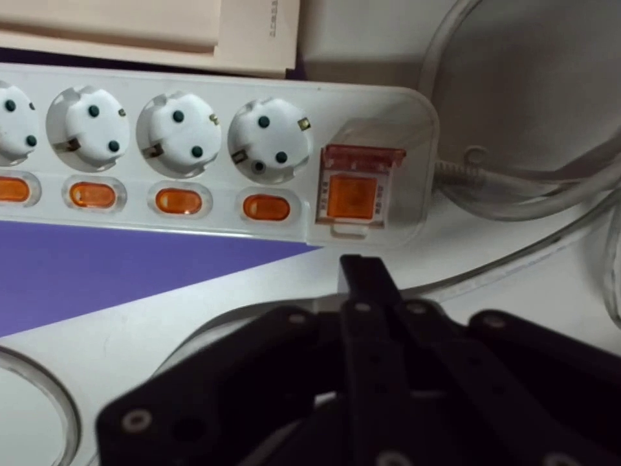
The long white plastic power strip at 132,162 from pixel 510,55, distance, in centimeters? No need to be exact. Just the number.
19

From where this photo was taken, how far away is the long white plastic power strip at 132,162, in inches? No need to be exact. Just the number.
8

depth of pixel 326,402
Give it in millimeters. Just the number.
96

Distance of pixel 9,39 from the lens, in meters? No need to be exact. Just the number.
0.21

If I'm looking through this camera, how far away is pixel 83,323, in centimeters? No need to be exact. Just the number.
28

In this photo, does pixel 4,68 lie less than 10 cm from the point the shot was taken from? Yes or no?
no

